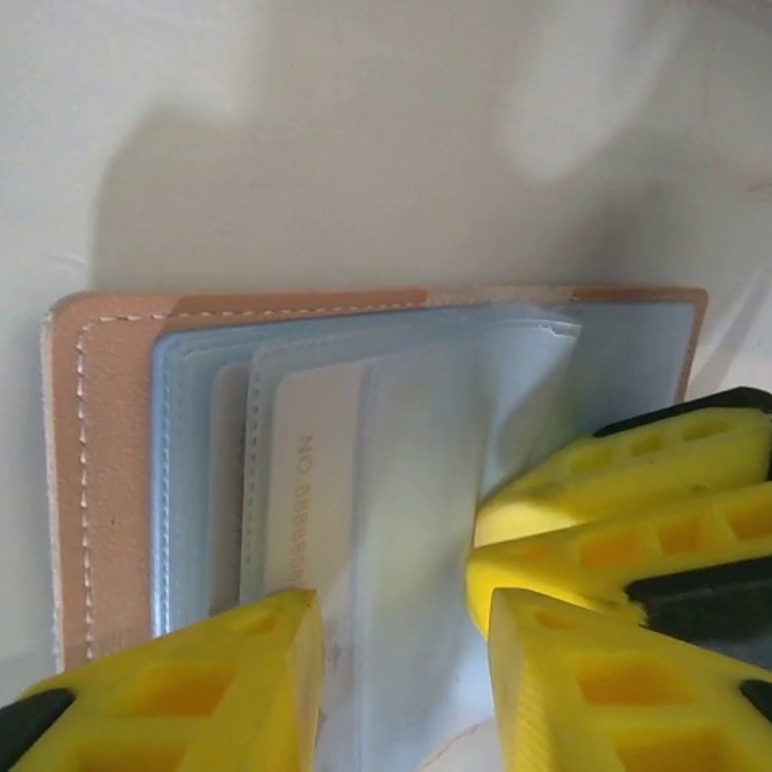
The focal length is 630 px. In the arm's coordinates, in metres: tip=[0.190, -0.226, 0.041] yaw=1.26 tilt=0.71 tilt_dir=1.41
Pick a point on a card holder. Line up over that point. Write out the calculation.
Card holder: at (81, 483)
Where the gripper would land: (335, 565)
Error right in the picture ≈ -0.035 m
Error up in the picture ≈ 0.026 m
Picture right, in the arm's axes = (cos(yaw), sin(yaw)) = (cos(1.26), sin(1.26)) = (0.306, 0.952)
Picture up, in the arm's axes = (-sin(yaw), cos(yaw)) = (-0.952, 0.306)
Move = error right × picture right + error up × picture up = -0.035 × (0.306, 0.952) + 0.026 × (-0.952, 0.306) = (-0.035, -0.025) m
Goal = tip + move = (0.190, -0.226) + (-0.035, -0.025) = (0.155, -0.251) m
Distance to move = √((-0.035)² + (-0.025)²) = 0.043 m
Lined up before the move (within 0.02 m)? 0.043 ≥ 0.02, so no
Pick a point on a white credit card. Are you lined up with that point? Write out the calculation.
White credit card: at (314, 468)
Where the gripper would land: (335, 565)
Error right in the picture ≈ -0.004 m
Error up in the picture ≈ 0.019 m
Picture right, in the arm's axes = (cos(yaw), sin(yaw)) = (cos(1.26), sin(1.26)) = (0.306, 0.952)
Picture up, in the arm's axes = (-sin(yaw), cos(yaw)) = (-0.952, 0.306)
Move = error right × picture right + error up × picture up = -0.004 × (0.306, 0.952) + 0.019 × (-0.952, 0.306) = (-0.019, 0.002) m
Goal = tip + move = (0.190, -0.226) + (-0.019, 0.002) = (0.171, -0.224) m
Distance to move = √((-0.019)² + 0.002²) = 0.019 m
Lined up (within 0.02 m)? 0.019 < 0.02, so yes
